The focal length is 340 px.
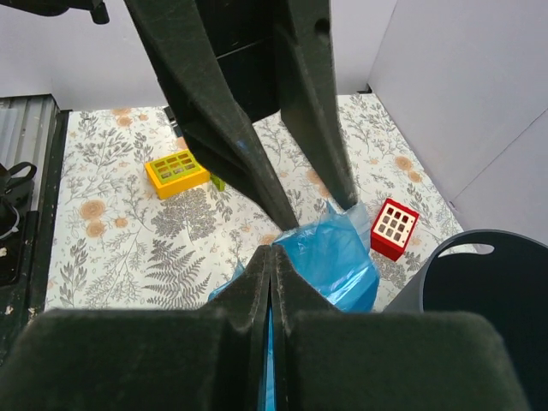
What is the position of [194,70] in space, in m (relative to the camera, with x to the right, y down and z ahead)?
(-0.029, -0.050, 0.122)

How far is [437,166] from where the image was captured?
2.258 ft

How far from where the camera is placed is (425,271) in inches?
11.21

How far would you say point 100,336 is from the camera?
1.28 inches

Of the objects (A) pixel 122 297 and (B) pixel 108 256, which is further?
(B) pixel 108 256

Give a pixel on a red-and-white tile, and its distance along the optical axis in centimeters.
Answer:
(394, 229), 56.9 centimeters

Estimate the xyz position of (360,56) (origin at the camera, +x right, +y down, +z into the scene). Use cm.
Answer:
(21.1, -37.5, 82.4)

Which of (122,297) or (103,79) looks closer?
(122,297)

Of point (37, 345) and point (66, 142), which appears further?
point (66, 142)

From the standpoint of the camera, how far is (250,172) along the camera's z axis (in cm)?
14.6

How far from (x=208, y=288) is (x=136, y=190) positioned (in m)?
0.227

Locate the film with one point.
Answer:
[342,257]

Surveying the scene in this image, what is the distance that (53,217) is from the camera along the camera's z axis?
544 mm

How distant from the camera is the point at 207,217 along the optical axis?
0.578 meters

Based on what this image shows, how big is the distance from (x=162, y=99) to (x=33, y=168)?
12.30 inches

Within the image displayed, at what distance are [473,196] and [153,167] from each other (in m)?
0.580

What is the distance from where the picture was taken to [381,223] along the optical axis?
57.4cm

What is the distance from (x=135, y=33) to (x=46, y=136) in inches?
10.33

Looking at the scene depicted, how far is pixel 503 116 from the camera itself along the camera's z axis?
541mm
